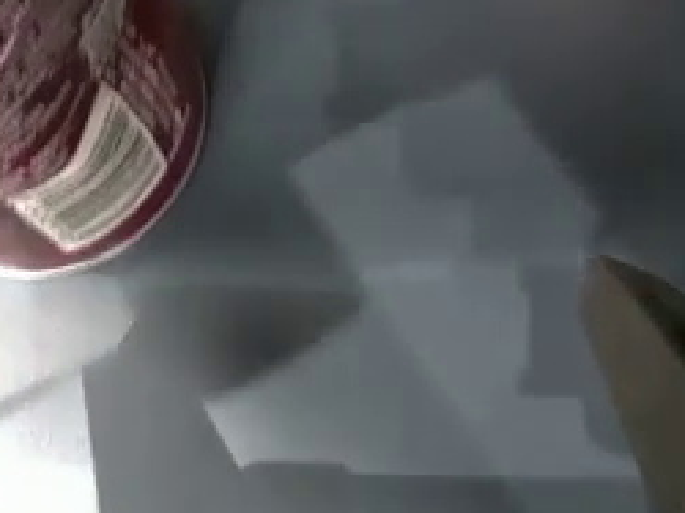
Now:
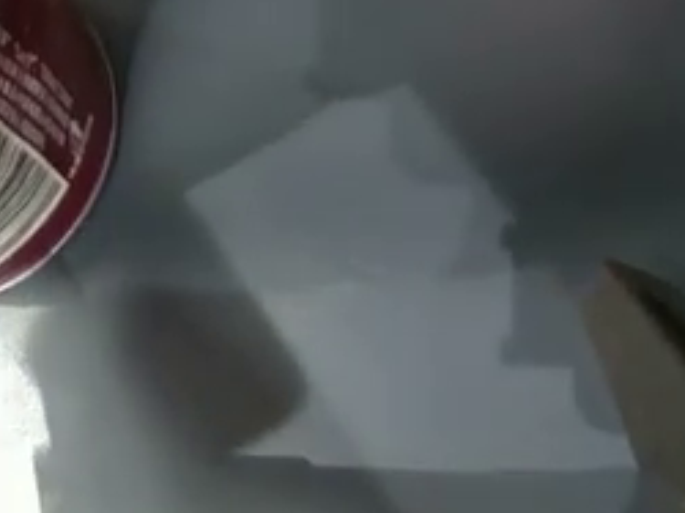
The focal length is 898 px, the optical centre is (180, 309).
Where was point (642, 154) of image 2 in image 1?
[681, 142]
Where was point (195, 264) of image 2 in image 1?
[276, 241]
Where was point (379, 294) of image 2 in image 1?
[444, 267]
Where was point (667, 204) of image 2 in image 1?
out of view
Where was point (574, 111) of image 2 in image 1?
[619, 104]
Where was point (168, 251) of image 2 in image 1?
[252, 229]
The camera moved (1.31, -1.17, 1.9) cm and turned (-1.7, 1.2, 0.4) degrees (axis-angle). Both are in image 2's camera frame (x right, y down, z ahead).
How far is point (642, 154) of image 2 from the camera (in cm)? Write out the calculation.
Match in image 1: (681, 142)
Lens distortion: small
With the camera's turn undone = (681, 142) rotated by (1.7, -1.2, -0.4) degrees = (658, 113)
Shift in y = 113 - 154 = -41 px
Pixels from centre = 113 - 309 = -196 px
Depth = (focal length × move down - pixels from centre × move ahead) / shift = (898 × (-1.17) - (-196) × 1.9) / (-41) = (-1050.66 - (-372.4)) / (-41) = -678.26 / (-41) = 16.5 cm
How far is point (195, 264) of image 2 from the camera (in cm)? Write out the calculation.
Match in image 1: (276, 241)
Lens distortion: small
With the camera's turn undone = (276, 241) rotated by (1.7, -1.2, -0.4) degrees = (257, 214)
Shift in x = 257 - 195 = 62 px
Pixels from centre = 257 - 180 = 77 px
Depth = (focal length × move right - pixels from centre × move ahead) / shift = (898 × 1.31 - 77 × 1.9) / 62 = (1176.38 - 146.3) / 62 = 1030.08 / 62 = 16.6 cm
